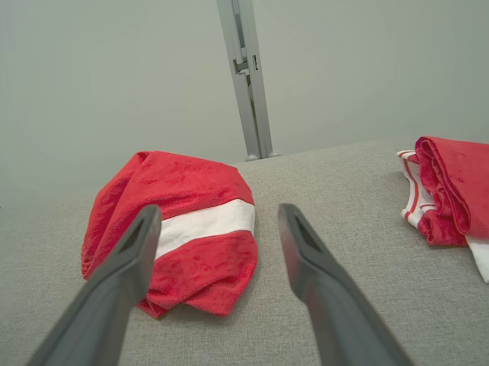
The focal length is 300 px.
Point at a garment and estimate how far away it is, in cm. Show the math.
Position in the image: (199, 191)
Edge pixels: (156, 317), (188, 157)
Apparent span = sqrt((188 - 156)^2 + (317 - 157)^2) = 163 px
Actual span: about 15.7 cm
Depth = focal length * actual span / apparent span = 300 * 15.7 / 163 = 28.9 cm
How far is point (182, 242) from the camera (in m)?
0.254
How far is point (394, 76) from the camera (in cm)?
69.3
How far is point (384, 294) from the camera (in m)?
0.230
